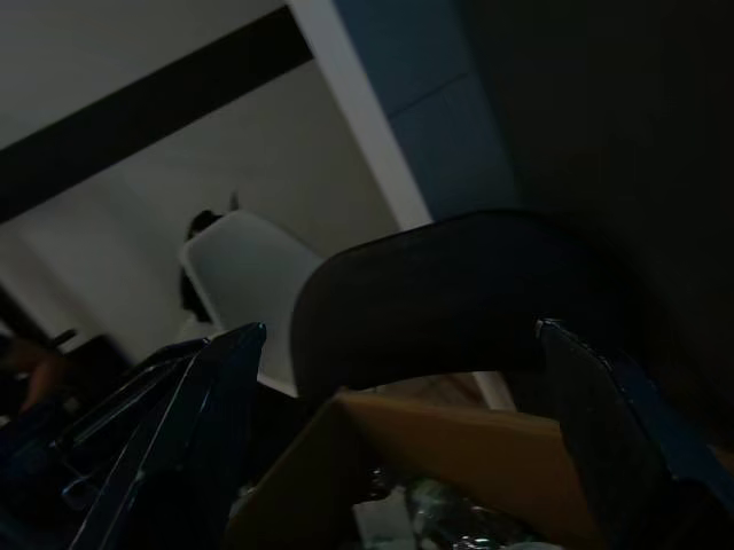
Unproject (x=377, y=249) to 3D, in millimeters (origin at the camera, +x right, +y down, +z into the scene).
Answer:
(15, -21, 558)

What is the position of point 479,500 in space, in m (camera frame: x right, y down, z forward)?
(0.121, 0.247, 0.489)

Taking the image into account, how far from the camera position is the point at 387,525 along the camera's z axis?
494 mm

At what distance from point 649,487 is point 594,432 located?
16 mm

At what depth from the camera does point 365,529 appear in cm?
49.9

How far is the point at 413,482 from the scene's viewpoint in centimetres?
53.6

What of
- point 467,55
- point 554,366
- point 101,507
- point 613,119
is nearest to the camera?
point 101,507

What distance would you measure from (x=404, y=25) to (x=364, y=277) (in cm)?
28.5

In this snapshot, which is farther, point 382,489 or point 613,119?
point 382,489

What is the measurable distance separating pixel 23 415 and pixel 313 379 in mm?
425

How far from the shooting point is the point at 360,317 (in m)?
0.567

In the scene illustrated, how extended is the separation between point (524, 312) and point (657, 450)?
42.9 centimetres

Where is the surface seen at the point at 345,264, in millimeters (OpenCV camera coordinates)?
(-24, -3, 579)

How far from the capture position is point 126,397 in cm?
17.0

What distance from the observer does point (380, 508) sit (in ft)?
1.657

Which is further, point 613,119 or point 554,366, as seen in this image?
point 613,119

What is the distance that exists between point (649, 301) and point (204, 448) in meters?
0.473

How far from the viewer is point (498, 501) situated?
0.471 metres

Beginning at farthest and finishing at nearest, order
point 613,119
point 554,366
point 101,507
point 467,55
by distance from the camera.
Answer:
1. point 467,55
2. point 613,119
3. point 554,366
4. point 101,507

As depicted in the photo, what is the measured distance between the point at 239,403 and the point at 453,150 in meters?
0.512

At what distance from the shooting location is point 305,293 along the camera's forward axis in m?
0.606

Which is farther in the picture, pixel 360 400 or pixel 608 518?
pixel 360 400

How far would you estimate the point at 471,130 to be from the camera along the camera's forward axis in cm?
55.8
